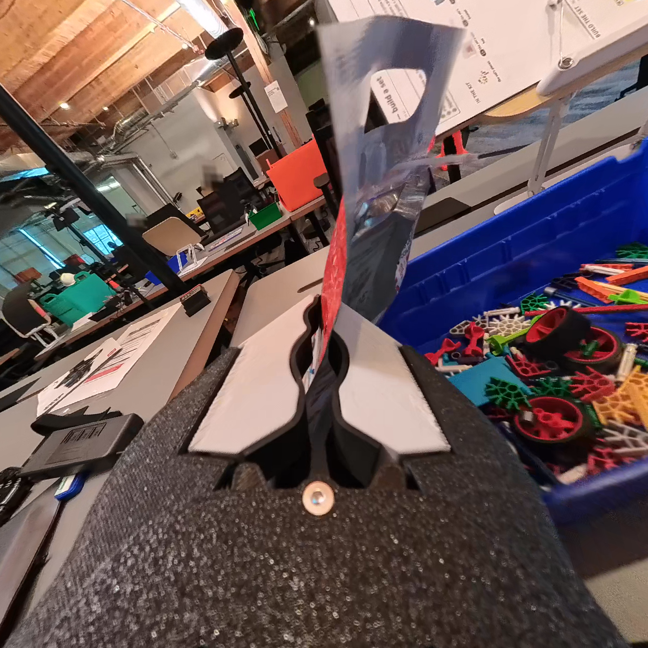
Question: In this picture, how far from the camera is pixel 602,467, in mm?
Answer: about 161 millimetres

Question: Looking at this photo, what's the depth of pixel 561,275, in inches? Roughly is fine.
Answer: about 11 inches

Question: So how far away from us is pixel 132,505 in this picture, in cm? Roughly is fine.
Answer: about 5 centimetres

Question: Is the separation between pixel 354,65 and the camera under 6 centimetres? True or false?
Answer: false

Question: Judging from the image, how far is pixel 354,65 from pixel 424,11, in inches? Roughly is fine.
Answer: about 16 inches

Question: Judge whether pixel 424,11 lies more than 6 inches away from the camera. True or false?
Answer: true

